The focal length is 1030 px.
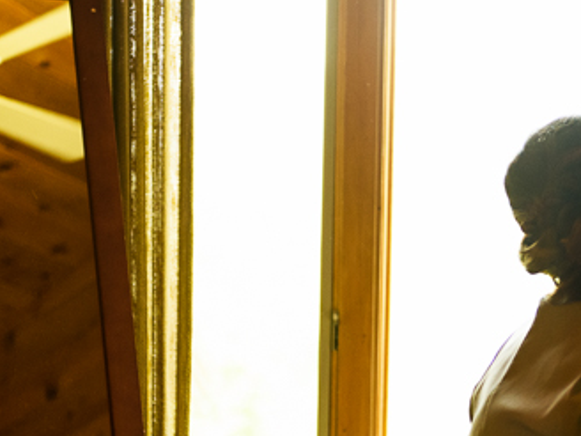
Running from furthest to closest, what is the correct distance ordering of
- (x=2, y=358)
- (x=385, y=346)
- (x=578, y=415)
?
(x=385, y=346), (x=2, y=358), (x=578, y=415)

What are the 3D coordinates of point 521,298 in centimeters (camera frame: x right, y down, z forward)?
(52, 18, 229)

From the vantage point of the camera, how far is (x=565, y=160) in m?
1.08

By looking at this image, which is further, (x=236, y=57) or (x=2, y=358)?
(x=236, y=57)

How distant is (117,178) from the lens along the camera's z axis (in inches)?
77.1

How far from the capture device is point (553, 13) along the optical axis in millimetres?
2272

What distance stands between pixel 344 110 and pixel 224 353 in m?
0.60

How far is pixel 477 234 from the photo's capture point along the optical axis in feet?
7.57

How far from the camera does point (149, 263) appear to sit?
2.11 meters

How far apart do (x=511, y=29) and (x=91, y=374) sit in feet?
3.80

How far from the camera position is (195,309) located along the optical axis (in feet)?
7.73

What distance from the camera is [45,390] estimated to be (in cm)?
190

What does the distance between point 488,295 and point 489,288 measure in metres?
0.02

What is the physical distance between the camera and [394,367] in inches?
91.8

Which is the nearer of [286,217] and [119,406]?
[119,406]

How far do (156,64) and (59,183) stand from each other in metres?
0.35

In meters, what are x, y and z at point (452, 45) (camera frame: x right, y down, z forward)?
(0.36, -0.39, 2.31)

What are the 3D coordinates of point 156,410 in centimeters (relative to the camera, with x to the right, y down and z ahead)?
(-26, 38, 210)

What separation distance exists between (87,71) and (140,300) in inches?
17.7

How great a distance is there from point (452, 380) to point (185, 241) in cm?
68

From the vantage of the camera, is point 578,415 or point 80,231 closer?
point 578,415

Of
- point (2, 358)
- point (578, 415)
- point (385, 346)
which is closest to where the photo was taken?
point (578, 415)

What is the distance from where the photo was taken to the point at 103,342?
6.32 ft
